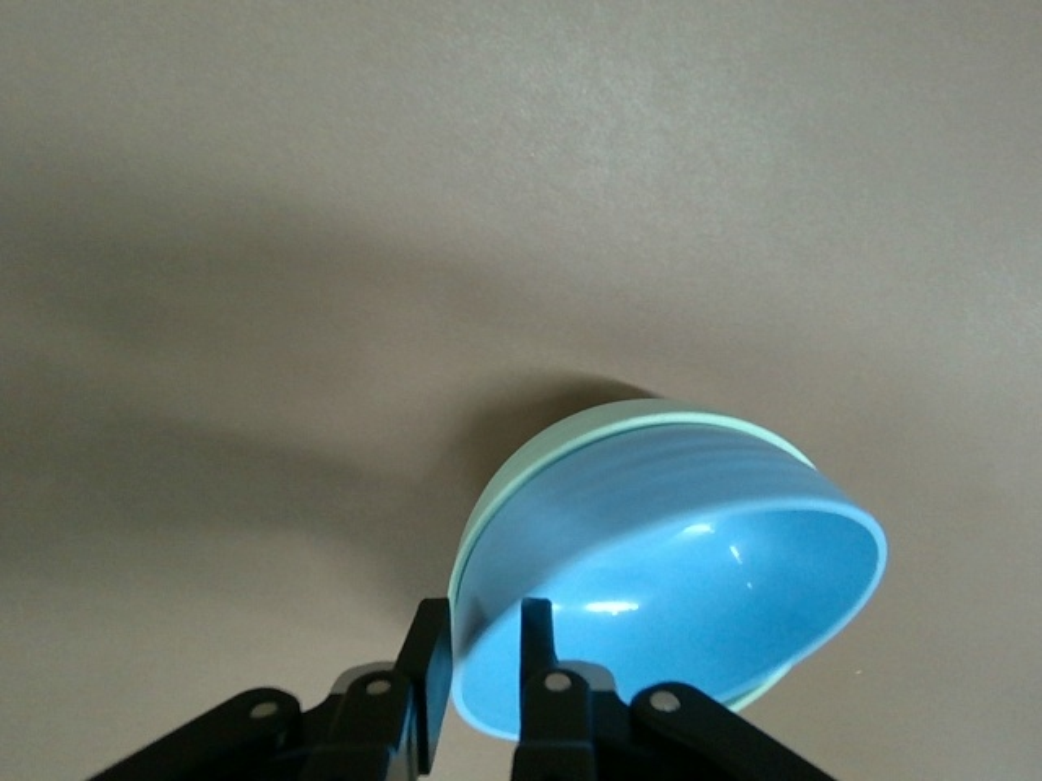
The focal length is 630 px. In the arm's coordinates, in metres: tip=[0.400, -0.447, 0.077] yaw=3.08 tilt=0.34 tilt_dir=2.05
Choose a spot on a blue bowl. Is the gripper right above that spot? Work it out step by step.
Blue bowl: at (696, 557)
Going straight down, the gripper lands at: (486, 636)
Offset right in the image ≈ 0.089 m
Offset up in the image ≈ -0.032 m (as if seen from straight overhead; perspective puts the point's pixel above the landing spot)
Image right, in the arm's axes = (cos(yaw), sin(yaw)) = (cos(3.08), sin(3.08)) = (-0.998, 0.062)
Image up, in the arm's axes = (-sin(yaw), cos(yaw)) = (-0.062, -0.998)
Move = offset right * image right + offset up * image up = 0.089 * (-0.998, 0.062) + (-0.032) * (-0.062, -0.998) = (-0.087, 0.037) m
Target = tip + move = (0.400, -0.447) + (-0.087, 0.037) = (0.313, -0.410) m
Length of the move = sqrt((-0.087)^2 + 0.037^2) = 0.095 m
Lined up (within 0.02 m)? 0.095 >= 0.02, so no
